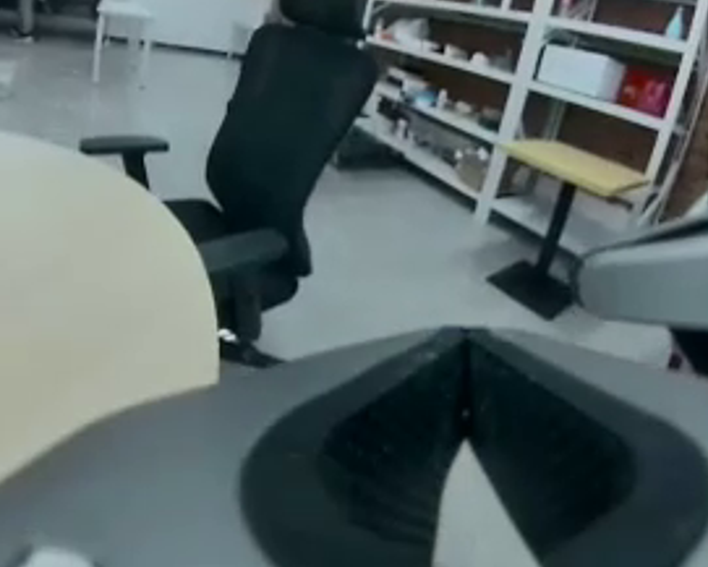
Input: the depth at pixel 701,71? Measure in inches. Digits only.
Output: 55.4
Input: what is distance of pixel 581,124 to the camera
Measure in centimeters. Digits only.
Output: 227.5
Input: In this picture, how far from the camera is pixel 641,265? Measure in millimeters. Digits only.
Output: 129
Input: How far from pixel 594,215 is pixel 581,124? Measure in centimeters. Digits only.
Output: 66.6
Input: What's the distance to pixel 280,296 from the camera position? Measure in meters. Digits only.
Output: 0.984
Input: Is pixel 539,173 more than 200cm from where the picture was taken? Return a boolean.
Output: True
